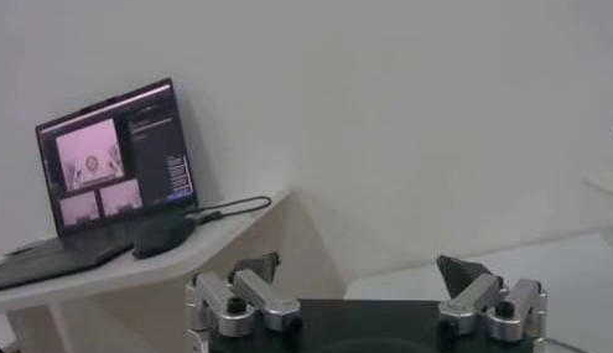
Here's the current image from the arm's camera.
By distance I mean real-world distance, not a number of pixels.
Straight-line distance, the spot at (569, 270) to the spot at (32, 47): 113 centimetres.
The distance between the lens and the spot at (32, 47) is 93 centimetres.
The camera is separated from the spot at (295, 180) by 80 centimetres.
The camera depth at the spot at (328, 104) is 75 centimetres.
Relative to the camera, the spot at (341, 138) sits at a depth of 75 centimetres.
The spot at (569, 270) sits 56 centimetres from the camera.
